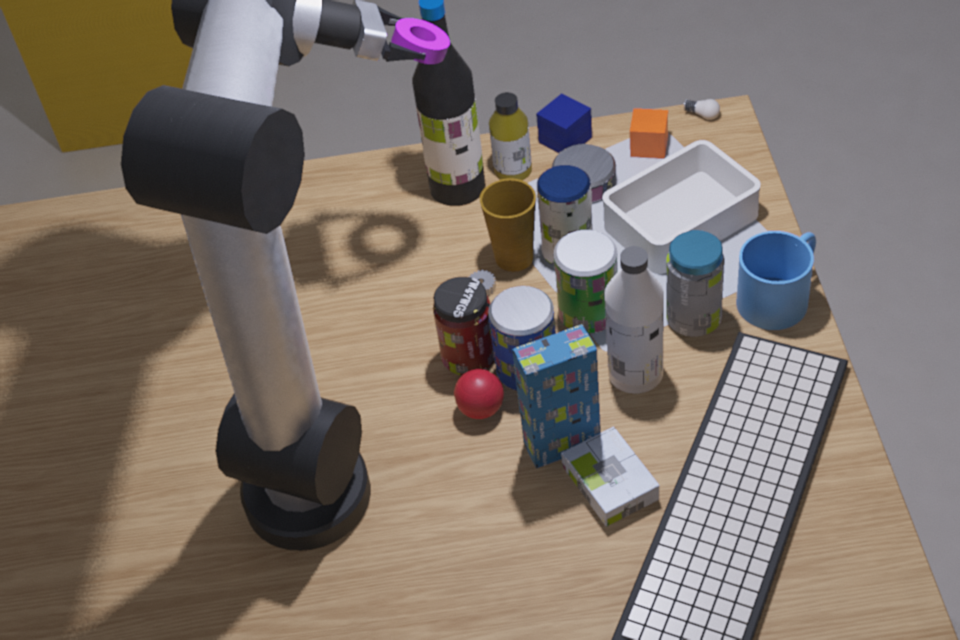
distance camera the can at (518, 325)
Round it. Answer in a sentence.
Answer:
The z-distance from the camera to the can at (518, 325) is 1.5 m.
The bottle at (448, 121) is how far from the block at (564, 124)? Round it. Answer in a sentence.
Answer:
The distance of the block at (564, 124) from the bottle at (448, 121) is about 0.2 m.
I'm trying to figure out if the bottle at (448, 121) or the spot at (645, 577) is closer to the camera. Which? Answer in a sentence.
Answer:
Between the bottle at (448, 121) and the spot at (645, 577), the lens is nearest to the spot at (645, 577).
Report the depth difference of the spot at (920, 259) with respect to the block at (564, 124). Round it. Answer in a sentence.
Answer:
Behind the block at (564, 124), at a greater camera distance, sits the spot at (920, 259), by 0.9 m.
How far do you reckon the spot at (25, 489) is from the can at (518, 325)? Round it. Answer in a sentence.
Answer:
The estimated distance from the can at (518, 325) to the spot at (25, 489) is 0.6 m.
distance from camera to the bulb at (703, 108)? Round it. Use a full sentence.
Answer:
The camera's distance to the bulb at (703, 108) comes out to 1.9 m.
What's the depth to the spot at (511, 334)? Round it. Tell me briefly.
Answer:
The spot at (511, 334) sits 1.5 m from the camera.
